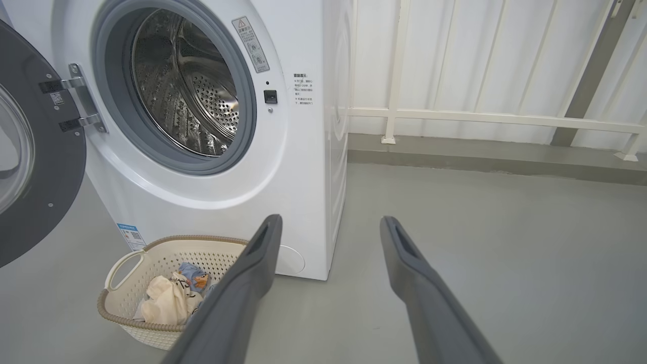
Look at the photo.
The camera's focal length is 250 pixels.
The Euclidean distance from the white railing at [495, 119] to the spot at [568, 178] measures 400 mm.
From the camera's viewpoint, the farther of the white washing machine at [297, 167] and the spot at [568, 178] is the spot at [568, 178].
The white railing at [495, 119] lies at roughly 1097 mm from the camera.
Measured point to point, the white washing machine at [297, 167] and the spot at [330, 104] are 124 mm apart.
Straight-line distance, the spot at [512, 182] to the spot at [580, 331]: 675 mm.
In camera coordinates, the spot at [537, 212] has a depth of 854 mm.
